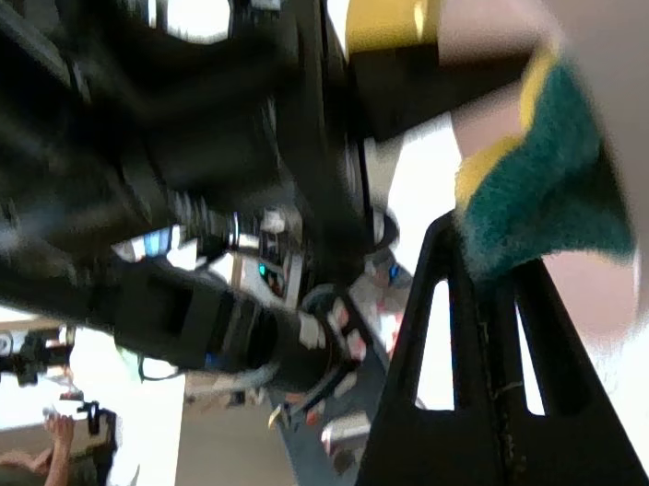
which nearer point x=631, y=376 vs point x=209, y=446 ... Point x=631, y=376
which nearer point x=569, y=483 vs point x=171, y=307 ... Point x=569, y=483
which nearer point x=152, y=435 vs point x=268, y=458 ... Point x=152, y=435
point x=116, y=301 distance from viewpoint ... 47.8 centimetres
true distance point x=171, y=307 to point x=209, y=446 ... 172.3 centimetres
